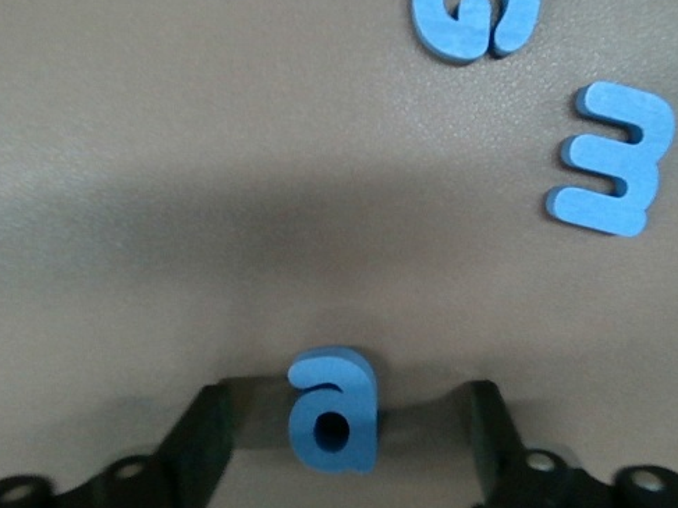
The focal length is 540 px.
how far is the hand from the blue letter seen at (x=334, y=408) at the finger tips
2.4 centimetres from the fingertips.
